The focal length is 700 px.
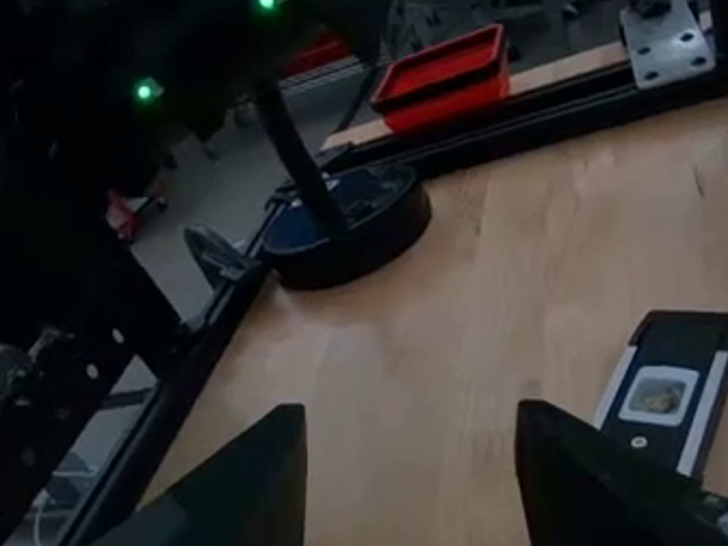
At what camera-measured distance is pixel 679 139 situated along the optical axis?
18.43 inches

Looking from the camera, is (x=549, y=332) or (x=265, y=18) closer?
(x=265, y=18)

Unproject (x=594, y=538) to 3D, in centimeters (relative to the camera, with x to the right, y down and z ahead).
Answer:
(2.7, 3.1, 8.1)

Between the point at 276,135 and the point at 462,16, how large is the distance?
318.8 cm

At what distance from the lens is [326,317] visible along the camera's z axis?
1.511 feet

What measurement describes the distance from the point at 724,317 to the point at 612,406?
6.6 centimetres

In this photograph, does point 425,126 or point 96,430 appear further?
point 425,126

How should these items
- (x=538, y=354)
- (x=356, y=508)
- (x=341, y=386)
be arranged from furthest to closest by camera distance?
1. (x=341, y=386)
2. (x=538, y=354)
3. (x=356, y=508)

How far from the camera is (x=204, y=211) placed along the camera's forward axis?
10.478 feet

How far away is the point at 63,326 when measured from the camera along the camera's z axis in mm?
390

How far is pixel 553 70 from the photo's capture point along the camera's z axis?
0.64 meters

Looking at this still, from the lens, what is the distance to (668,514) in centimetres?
7.0

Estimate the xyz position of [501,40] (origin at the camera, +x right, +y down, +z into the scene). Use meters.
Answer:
(0.122, -0.206, 0.638)

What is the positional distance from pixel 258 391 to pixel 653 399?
229 millimetres

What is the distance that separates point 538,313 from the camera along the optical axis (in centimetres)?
37.4

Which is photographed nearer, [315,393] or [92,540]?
[92,540]

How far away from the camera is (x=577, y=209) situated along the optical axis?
1.468 feet

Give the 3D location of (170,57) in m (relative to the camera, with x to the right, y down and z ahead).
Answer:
(-0.072, -0.080, 0.264)

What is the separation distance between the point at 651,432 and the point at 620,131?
0.31m

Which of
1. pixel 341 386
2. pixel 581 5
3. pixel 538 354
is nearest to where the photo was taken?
pixel 538 354

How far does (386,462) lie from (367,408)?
4.4cm

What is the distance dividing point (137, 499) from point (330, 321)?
6.27 inches

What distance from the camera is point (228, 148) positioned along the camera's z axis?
3.79 metres
